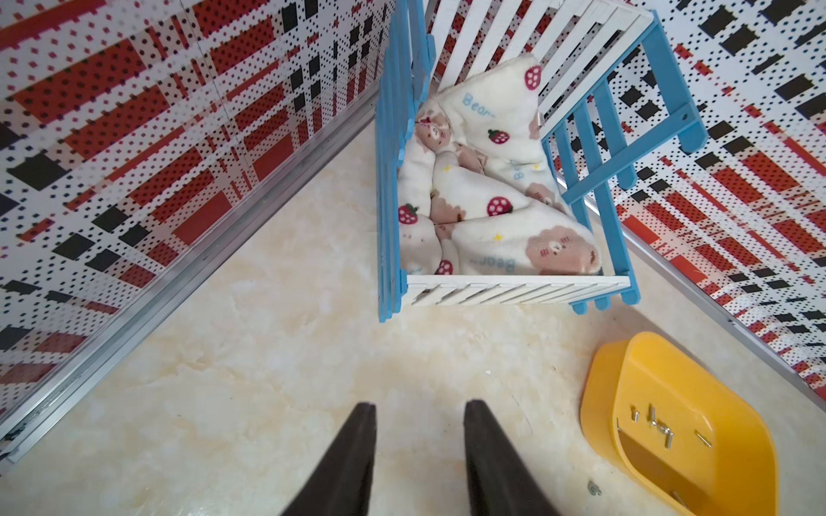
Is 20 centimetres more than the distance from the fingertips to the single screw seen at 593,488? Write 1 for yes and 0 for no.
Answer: 0
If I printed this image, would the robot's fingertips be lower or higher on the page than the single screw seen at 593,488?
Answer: higher
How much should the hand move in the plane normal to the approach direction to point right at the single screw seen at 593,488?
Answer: right by 21.8 centimetres, down by 31.4 centimetres
